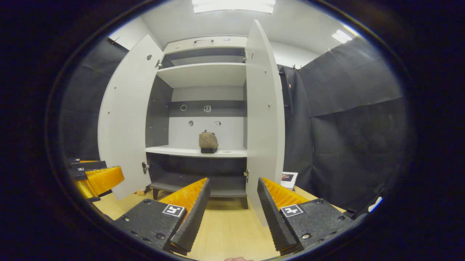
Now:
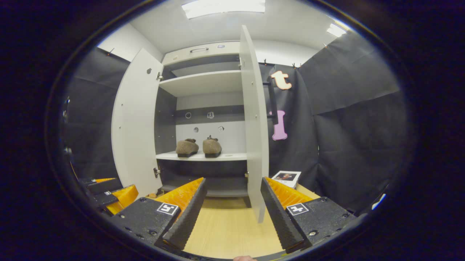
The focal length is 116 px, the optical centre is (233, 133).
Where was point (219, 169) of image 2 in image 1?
[212, 167]
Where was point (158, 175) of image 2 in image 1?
[146, 171]
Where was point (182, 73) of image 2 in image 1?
[182, 63]
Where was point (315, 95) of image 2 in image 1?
[314, 98]
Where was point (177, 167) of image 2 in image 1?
[167, 162]
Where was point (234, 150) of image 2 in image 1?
[231, 147]
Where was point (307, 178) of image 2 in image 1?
[301, 180]
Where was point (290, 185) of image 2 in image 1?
[287, 185]
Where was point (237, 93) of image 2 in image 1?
[238, 87]
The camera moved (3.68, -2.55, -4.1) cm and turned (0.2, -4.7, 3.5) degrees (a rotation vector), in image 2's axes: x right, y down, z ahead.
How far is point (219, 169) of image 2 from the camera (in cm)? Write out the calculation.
Same point in image 1: (212, 167)
Lens distortion: too large to triangulate
Depth ≈ 70.7 cm
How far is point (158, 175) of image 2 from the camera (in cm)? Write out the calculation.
Same point in image 1: (146, 171)
Lens distortion: too large to triangulate
Depth ≈ 47.0 cm
